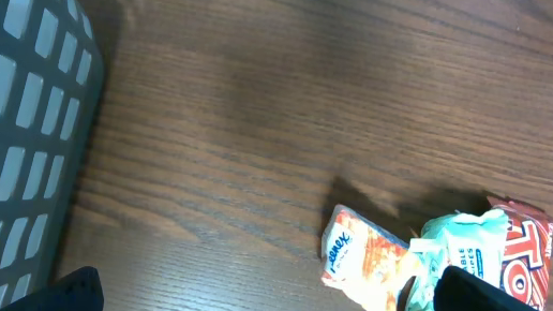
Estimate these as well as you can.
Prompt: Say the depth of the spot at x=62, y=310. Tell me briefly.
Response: Looking through the camera, the spot at x=62, y=310 is about 77 mm away.

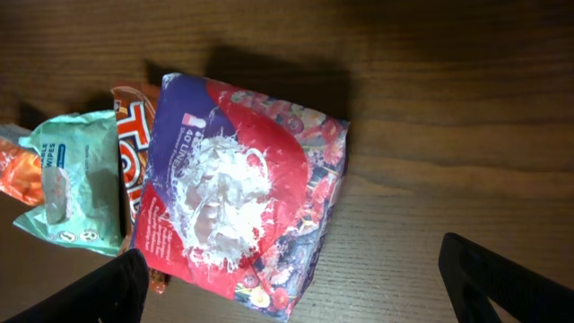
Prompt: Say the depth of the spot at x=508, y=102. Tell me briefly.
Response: Looking through the camera, the spot at x=508, y=102 is about 178 mm away.

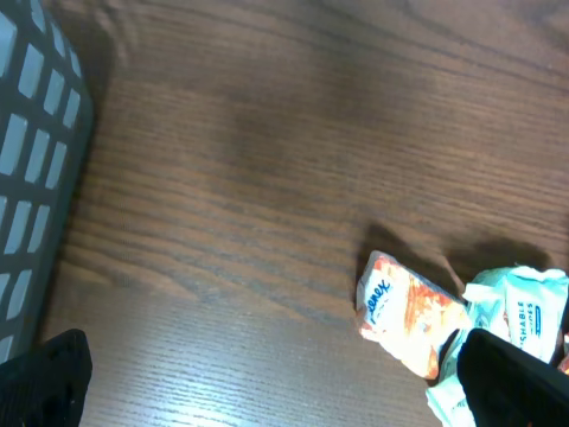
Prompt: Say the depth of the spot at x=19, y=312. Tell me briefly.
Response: Looking through the camera, the spot at x=19, y=312 is about 215 mm away.

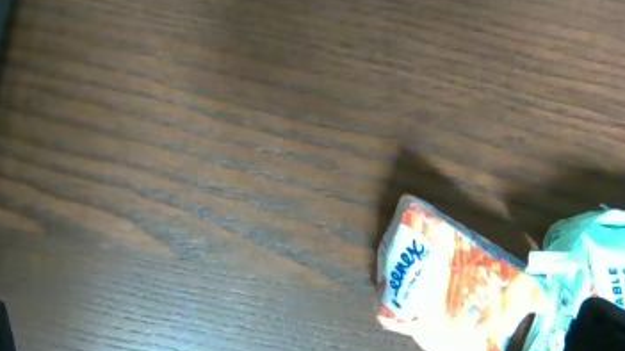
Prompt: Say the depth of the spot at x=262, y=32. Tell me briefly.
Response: Looking through the camera, the spot at x=262, y=32 is about 261 mm away.

